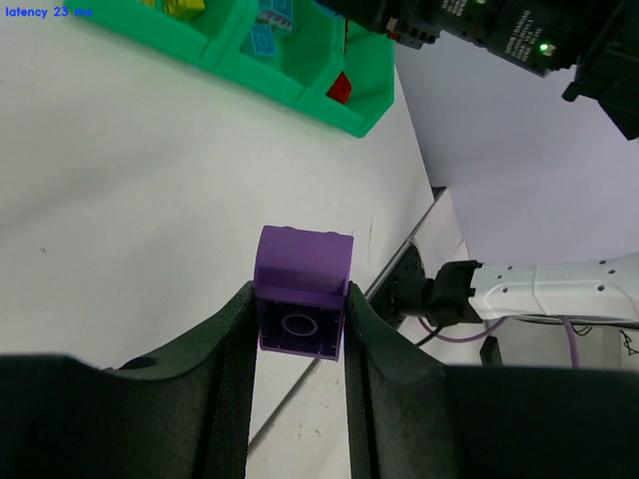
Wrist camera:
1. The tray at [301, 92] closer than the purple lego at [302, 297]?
No
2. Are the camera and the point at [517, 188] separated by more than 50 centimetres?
Yes
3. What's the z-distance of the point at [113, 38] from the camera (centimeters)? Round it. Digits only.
32
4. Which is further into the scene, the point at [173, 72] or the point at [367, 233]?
point at [367, 233]
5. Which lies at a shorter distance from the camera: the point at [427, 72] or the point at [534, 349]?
point at [427, 72]
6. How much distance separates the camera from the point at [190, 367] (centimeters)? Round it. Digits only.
7
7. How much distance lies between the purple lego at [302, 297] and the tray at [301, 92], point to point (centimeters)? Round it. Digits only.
35
